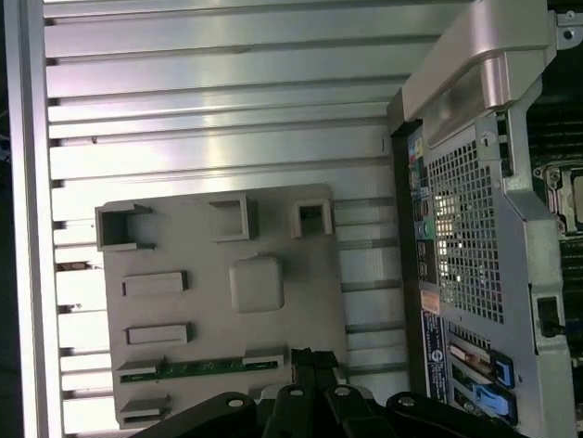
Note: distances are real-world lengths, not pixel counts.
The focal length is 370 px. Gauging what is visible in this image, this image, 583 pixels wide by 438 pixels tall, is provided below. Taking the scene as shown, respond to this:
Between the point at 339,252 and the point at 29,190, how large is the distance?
302mm

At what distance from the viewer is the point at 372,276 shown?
1.145ft

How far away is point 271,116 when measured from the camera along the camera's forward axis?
35.6cm

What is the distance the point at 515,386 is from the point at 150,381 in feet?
0.949

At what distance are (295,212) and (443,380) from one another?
0.204 m

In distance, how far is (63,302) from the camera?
0.340 m

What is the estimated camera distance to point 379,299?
1.141 ft

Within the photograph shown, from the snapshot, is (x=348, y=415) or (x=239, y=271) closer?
(x=348, y=415)

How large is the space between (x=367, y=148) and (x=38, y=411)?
39.6 cm

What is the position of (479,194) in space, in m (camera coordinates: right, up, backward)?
(0.117, 0.015, -0.228)

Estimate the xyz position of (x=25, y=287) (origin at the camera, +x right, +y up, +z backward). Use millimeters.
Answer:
(-250, -64, -338)

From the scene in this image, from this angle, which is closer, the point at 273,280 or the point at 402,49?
the point at 273,280

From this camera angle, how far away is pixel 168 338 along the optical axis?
1.065ft

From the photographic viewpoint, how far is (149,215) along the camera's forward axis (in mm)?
340

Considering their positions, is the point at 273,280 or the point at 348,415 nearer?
the point at 348,415

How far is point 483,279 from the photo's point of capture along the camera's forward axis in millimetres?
226

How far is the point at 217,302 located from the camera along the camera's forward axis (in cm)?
33.6
